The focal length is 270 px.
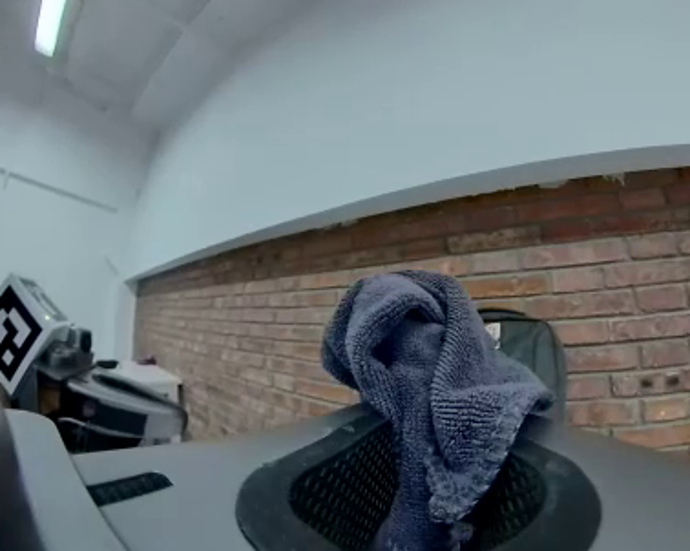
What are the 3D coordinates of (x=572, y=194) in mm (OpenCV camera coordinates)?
(508, -191, 475)

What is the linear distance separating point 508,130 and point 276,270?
926 millimetres

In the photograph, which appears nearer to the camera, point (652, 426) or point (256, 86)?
point (652, 426)

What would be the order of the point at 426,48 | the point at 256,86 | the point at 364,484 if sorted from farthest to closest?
the point at 256,86
the point at 426,48
the point at 364,484

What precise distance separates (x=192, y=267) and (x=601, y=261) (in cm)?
196.0

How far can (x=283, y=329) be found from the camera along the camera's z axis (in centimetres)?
102.2

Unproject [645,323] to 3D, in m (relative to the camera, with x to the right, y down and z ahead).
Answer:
(0.584, 0.108, 0.339)

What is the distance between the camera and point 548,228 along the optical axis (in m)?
0.505

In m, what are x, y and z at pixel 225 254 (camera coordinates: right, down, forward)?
(-0.611, -0.103, 1.426)

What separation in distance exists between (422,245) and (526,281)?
0.948 ft

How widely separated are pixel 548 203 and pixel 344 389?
0.753 m

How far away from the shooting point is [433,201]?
2.174ft

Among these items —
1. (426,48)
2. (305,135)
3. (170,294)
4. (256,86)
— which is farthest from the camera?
(170,294)

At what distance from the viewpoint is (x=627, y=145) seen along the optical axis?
0.304 meters

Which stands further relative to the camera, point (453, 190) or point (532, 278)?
point (453, 190)

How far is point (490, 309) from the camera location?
552 mm

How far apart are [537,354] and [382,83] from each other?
0.812 metres

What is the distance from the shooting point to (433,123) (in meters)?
0.583

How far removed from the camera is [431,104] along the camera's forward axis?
0.593m

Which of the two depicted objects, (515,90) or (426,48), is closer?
(515,90)

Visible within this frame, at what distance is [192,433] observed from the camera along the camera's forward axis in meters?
1.450

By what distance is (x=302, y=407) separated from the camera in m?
0.904

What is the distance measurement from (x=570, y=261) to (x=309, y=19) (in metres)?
1.488
